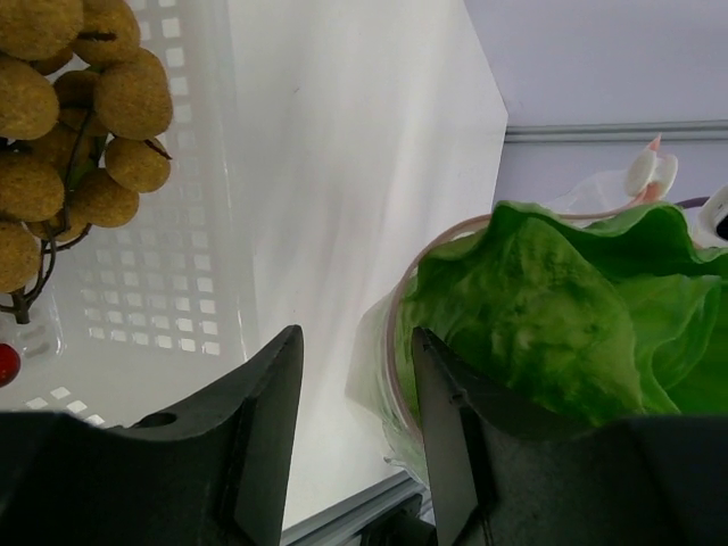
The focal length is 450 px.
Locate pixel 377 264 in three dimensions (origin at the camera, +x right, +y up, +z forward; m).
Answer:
(0.013, 0.015, 0.518)

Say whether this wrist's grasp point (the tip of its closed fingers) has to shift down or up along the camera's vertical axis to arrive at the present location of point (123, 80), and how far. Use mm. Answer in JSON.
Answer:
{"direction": "up", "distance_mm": 82}

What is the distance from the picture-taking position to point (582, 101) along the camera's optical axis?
2.726 ft

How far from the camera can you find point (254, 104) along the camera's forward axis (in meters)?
0.325

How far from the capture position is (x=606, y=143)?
901 millimetres

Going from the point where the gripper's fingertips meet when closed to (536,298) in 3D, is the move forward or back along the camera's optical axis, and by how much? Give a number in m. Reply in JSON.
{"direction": "back", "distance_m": 0.032}

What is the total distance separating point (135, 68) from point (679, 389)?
0.634 feet

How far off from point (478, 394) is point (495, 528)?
0.026 m

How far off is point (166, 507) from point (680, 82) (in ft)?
3.028

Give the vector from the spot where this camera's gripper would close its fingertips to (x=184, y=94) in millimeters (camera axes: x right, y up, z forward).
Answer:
(-69, 90, 22)

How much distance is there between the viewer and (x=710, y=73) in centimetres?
68.2

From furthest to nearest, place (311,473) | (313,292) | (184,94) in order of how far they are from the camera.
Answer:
(311,473) > (313,292) > (184,94)

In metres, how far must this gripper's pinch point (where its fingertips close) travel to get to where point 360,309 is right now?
0.349

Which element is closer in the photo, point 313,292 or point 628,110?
point 313,292

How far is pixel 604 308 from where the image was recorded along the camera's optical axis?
0.354ft

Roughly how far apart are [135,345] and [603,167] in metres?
0.941

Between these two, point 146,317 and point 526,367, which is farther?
point 146,317

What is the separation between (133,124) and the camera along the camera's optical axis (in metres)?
0.144

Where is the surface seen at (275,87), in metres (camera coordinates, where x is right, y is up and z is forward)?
(-0.069, 0.147, 0.340)

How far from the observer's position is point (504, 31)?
2.255ft

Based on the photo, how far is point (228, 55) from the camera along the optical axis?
0.980 ft

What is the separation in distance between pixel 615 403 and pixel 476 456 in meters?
0.053

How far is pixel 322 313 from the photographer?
43.7 centimetres

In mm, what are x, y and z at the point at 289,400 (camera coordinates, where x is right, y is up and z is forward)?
(-21, -34, 121)

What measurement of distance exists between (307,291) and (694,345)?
1.056 ft

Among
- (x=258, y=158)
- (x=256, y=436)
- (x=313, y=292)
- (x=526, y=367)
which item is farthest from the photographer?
(x=313, y=292)

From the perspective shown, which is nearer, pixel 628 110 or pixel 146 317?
pixel 146 317
